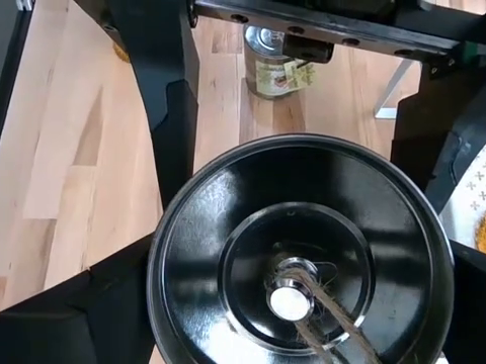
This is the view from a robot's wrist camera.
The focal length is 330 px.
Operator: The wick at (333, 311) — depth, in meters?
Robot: roughly 0.081m
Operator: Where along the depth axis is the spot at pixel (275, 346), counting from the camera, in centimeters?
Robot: roughly 9.0cm
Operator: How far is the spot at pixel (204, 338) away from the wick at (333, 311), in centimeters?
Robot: roughly 3.5cm
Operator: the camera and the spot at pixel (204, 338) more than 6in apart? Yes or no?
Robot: no
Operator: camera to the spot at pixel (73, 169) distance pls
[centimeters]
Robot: roughly 43.4cm
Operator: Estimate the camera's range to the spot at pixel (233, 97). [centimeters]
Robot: roughly 45.5cm
